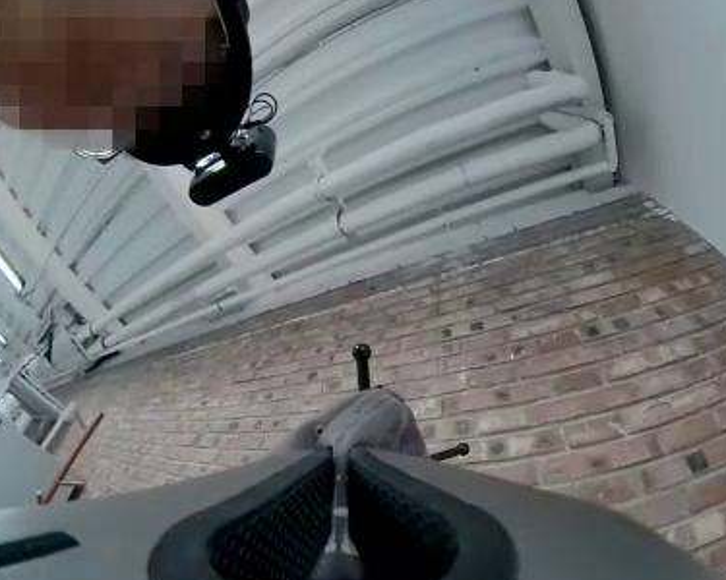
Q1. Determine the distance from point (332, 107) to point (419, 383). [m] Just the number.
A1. 1.211

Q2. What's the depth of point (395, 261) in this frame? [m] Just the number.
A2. 1.257

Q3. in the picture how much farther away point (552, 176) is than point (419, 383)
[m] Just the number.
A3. 0.201

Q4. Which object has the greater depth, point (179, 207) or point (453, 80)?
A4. point (179, 207)

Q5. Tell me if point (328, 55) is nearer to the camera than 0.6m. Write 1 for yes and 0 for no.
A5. 0

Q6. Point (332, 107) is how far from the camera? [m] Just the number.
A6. 1.211

